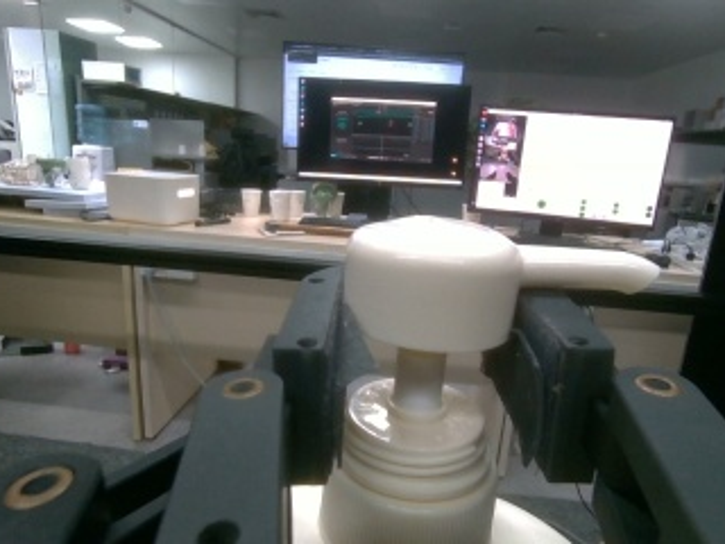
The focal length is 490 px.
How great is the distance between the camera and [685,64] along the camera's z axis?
3322 millimetres

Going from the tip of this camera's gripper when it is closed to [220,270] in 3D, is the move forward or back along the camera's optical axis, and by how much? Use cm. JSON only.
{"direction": "forward", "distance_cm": 89.3}

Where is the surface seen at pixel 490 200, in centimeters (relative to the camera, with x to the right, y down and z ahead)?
(43.3, -24.1, 165.0)

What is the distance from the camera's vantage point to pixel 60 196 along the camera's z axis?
165.3 centimetres

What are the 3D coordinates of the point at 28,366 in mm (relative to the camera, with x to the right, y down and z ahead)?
(-1458, 411, 2180)

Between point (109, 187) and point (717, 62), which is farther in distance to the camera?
point (717, 62)

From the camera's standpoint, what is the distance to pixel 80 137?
4.632m

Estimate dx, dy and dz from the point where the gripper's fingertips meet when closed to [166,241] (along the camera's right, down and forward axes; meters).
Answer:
(-0.430, -0.072, 0.951)

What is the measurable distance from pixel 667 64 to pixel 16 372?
13.867 ft

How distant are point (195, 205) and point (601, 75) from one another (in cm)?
308.7

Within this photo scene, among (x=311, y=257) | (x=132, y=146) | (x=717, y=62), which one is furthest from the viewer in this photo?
(x=132, y=146)

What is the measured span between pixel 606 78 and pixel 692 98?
62.0 centimetres

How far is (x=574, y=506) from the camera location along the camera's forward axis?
4.770 feet

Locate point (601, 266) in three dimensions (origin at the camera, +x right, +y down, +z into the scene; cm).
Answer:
(4.7, -0.1, 9.5)

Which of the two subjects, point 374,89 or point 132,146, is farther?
point 132,146

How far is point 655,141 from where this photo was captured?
1494 millimetres

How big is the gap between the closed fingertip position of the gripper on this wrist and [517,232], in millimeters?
1646

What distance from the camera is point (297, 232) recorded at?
156.8cm

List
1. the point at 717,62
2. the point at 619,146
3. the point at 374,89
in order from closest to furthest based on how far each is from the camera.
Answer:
1. the point at 619,146
2. the point at 374,89
3. the point at 717,62

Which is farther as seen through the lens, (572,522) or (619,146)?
(619,146)

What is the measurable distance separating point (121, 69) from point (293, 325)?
5.289 meters

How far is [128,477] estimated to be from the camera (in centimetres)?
6.5

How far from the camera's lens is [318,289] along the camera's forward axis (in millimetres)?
99

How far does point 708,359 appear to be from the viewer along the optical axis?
3.333 feet

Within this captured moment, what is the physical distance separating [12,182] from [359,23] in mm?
2651

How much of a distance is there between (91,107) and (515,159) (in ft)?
14.460

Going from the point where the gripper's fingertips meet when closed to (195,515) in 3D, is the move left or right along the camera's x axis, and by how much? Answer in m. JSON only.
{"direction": "left", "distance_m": 0.029}
